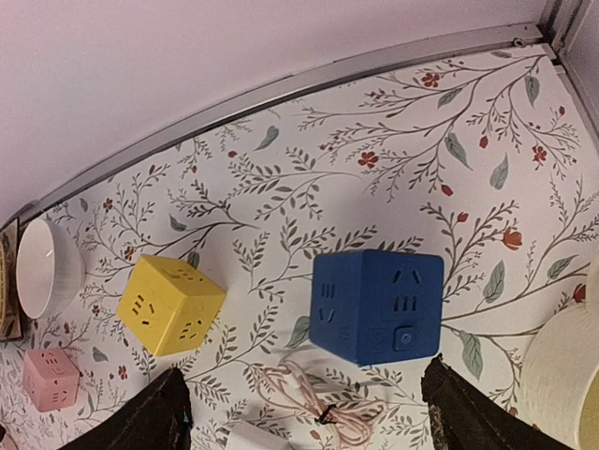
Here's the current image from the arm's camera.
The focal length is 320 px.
larger camera distance the spot at (34, 223) or the spot at (435, 252): The spot at (34, 223).
the spot at (64, 232) z distance from camera: 29 cm.
farthest of the spot at (515, 172) and the spot at (205, 369): The spot at (205, 369).
viewer distance to the spot at (474, 83): 23 cm.
distance between the spot at (516, 102) and the spot at (435, 252): 15 cm.
depth to the spot at (516, 102): 21 cm.
direct distance the spot at (64, 232)–the spot at (34, 223): 5 cm.
the spot at (515, 172)–the spot at (205, 369) distance: 30 cm.
